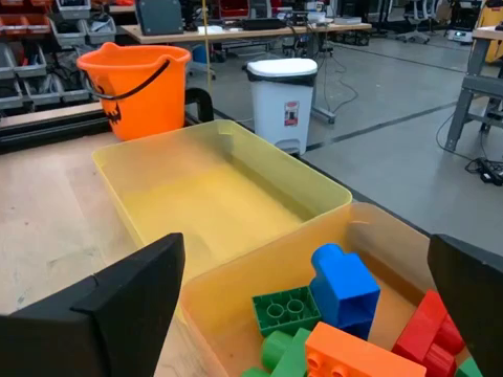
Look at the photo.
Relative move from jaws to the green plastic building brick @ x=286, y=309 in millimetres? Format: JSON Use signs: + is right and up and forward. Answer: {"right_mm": -3, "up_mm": -132, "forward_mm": 128}
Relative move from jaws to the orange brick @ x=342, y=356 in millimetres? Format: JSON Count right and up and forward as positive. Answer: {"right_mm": 26, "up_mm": -100, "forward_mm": 50}
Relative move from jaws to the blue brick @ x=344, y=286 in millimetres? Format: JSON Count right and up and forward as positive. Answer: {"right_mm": 35, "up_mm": -87, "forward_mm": 98}
